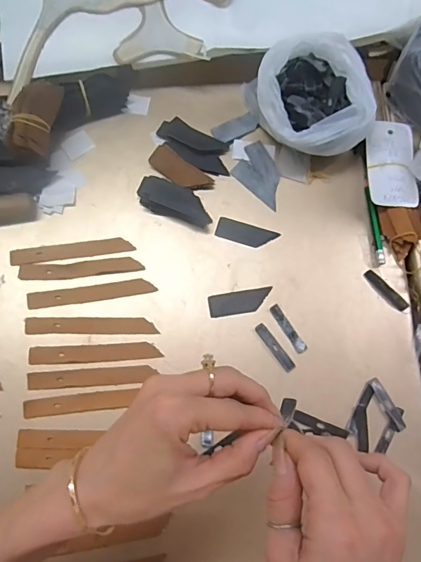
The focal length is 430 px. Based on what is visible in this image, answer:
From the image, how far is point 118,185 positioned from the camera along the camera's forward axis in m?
0.458

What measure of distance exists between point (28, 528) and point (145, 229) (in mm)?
288

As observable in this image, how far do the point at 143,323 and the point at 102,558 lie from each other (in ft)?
0.678

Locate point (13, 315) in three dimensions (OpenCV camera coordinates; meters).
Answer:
(-0.194, 0.034, 0.422)

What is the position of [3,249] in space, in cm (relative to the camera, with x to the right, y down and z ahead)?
(-21.1, -3.2, 43.8)

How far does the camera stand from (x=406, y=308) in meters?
0.435

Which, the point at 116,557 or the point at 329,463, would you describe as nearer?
the point at 329,463

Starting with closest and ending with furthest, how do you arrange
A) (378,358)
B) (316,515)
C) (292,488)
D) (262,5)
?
(316,515)
(292,488)
(378,358)
(262,5)

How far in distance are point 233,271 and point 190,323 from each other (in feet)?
0.229

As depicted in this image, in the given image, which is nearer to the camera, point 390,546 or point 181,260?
point 390,546

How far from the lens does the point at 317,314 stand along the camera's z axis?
43.5 centimetres

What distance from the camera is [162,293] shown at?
0.434m

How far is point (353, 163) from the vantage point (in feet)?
1.555

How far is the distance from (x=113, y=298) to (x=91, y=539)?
0.707 ft

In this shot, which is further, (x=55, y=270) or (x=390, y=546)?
(x=55, y=270)

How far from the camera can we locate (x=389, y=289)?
438 mm

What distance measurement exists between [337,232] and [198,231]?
14.8 centimetres

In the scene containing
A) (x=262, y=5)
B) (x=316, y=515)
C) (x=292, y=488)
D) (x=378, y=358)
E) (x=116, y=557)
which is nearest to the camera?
(x=316, y=515)

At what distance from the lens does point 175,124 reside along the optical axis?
0.481m

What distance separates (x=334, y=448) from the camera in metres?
0.250

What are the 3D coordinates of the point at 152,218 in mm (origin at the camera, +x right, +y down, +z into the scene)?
(-62, -66, 455)

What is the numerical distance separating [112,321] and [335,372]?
226 millimetres

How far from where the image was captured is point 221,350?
42.0 centimetres
